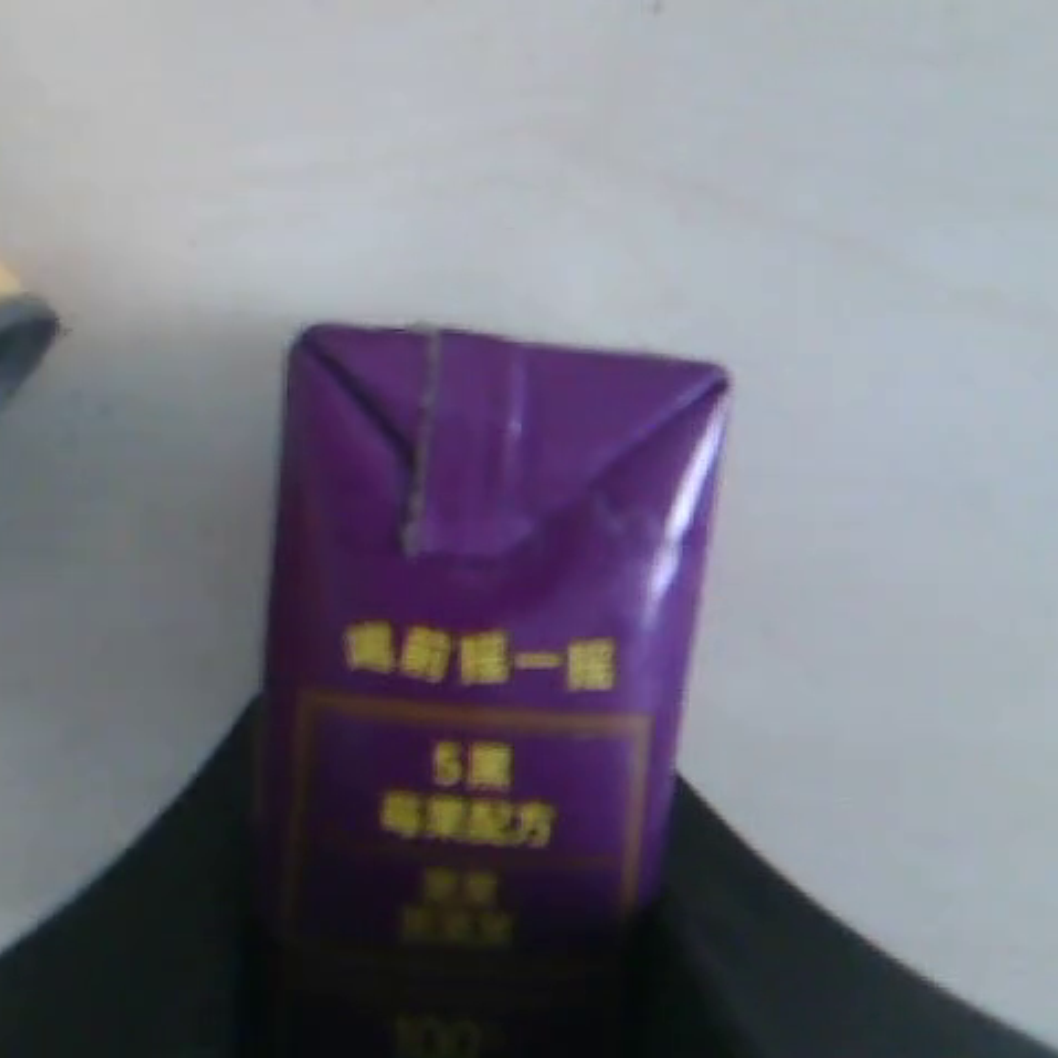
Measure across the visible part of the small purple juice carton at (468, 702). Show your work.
Physical span ≈ 2.8 cm
Edges: (263, 687), (679, 719)
Span in pixels = √((679 − 263)² + (719 − 687)²) = 417 px
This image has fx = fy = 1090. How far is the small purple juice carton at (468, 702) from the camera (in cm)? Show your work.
Distance from the camera = focal length × physical span / span in pixels = 1090 × 2.8 / 417 = 7.3 cm
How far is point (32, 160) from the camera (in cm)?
13.8
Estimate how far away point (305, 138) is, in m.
0.13
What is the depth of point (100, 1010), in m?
0.06
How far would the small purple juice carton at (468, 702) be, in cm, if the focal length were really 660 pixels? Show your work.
Distance from the camera = focal length × physical span / span in pixels = 660 × 2.8 / 417 = 4.4 cm
